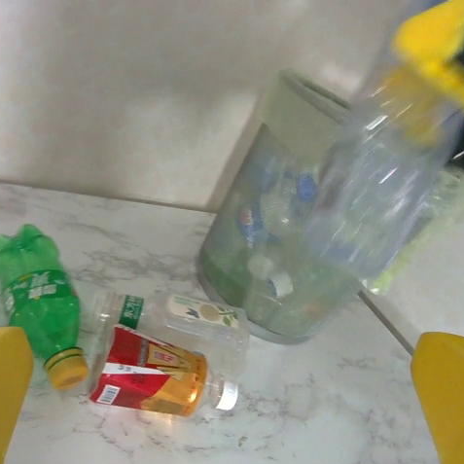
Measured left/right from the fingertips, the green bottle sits 14.9 centimeters left.
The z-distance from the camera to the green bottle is 31.4 centimeters.
